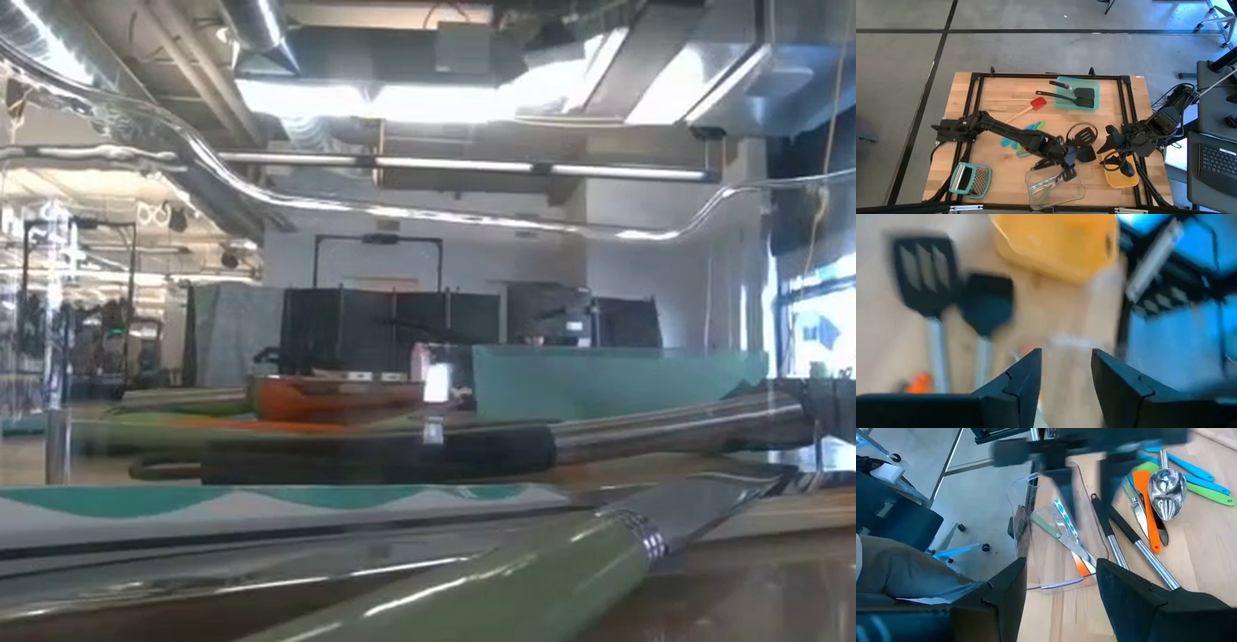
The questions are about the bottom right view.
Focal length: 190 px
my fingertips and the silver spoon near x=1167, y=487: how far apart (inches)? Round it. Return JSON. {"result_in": 15}
